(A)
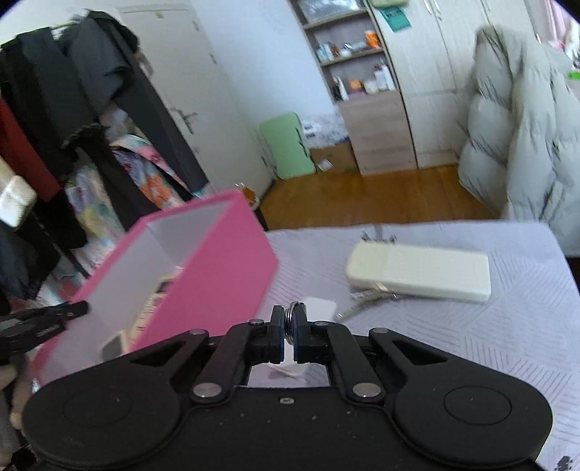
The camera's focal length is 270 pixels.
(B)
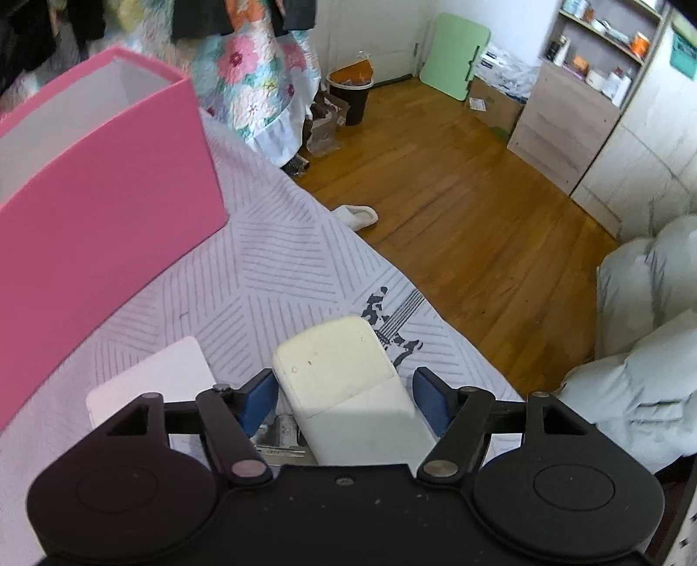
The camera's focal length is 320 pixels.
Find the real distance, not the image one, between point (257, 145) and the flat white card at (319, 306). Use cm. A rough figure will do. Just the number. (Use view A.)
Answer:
235
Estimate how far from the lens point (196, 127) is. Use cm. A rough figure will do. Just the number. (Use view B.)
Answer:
13
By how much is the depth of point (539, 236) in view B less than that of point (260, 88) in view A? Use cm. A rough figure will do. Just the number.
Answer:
79
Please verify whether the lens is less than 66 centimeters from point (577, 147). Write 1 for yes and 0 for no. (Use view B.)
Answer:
0
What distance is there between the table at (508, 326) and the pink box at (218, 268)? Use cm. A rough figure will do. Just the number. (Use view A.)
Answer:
26
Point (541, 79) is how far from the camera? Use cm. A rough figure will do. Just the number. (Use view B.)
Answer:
110
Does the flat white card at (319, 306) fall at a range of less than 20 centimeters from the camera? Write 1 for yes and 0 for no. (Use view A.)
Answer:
0
